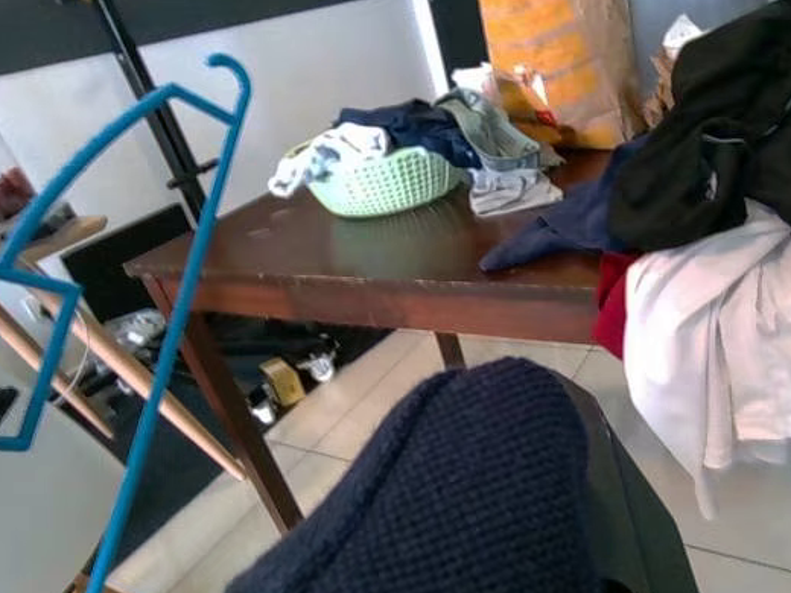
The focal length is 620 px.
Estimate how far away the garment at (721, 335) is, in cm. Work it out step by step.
Real size ≈ 15.7 cm
Edges: (675, 250), (781, 443)
Apparent size = √((781 − 675)² + (443 − 250)²) = 220 px
Distance = focal length × real size / apparent size = 620 × 15.7 / 220 = 44.2 cm
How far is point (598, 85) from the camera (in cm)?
81.1
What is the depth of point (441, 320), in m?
0.607
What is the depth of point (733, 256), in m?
0.432
